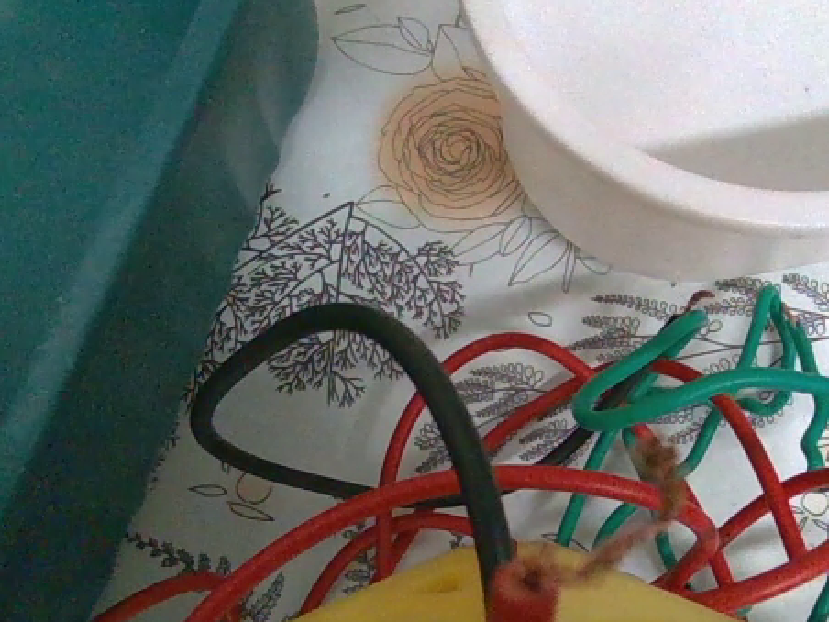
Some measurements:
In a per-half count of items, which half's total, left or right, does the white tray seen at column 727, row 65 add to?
right

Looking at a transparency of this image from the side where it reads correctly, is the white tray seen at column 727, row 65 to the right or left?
right

